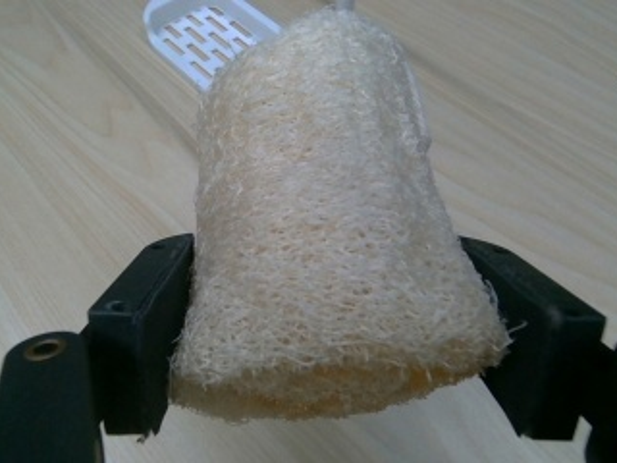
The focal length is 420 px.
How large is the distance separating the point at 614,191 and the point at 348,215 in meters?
0.231

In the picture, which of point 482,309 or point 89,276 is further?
point 89,276

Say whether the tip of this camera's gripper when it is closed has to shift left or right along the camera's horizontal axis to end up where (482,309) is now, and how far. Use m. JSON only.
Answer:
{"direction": "right", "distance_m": 0.028}

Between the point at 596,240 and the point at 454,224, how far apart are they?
0.235 feet

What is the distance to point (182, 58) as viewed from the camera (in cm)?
27.0

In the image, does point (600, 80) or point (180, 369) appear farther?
point (600, 80)

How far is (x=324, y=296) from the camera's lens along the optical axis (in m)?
0.064

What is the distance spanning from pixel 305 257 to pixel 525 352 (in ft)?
0.137

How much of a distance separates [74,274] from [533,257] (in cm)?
22.6

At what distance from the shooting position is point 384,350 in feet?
0.207

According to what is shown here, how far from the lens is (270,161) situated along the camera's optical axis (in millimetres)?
77

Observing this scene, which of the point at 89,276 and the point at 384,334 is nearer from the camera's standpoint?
the point at 384,334

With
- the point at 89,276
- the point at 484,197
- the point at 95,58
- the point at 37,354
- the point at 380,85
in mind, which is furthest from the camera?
the point at 95,58

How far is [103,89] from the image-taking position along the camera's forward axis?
25.7 cm

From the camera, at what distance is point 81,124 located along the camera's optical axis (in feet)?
0.798

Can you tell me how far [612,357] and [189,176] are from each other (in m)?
0.202

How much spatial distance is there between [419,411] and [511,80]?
21.7cm

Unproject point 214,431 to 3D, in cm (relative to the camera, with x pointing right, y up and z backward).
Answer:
(-3.8, -8.1, -16.8)

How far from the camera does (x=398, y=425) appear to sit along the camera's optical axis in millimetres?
173

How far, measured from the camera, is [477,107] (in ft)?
0.867

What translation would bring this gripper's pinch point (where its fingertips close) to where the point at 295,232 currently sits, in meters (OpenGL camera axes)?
(-0.003, 0.006, 0.043)

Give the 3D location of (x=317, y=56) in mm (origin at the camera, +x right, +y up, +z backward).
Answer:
(2, 36, -86)

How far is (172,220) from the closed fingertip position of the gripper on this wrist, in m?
0.125

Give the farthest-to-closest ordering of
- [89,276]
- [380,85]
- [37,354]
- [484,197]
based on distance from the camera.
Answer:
1. [484,197]
2. [89,276]
3. [380,85]
4. [37,354]

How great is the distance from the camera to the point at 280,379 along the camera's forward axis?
0.211 ft

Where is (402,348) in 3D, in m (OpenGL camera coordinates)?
(0.014, -0.018, -0.064)

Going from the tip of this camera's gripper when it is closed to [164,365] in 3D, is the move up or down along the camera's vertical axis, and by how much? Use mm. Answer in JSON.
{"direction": "down", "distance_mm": 17}
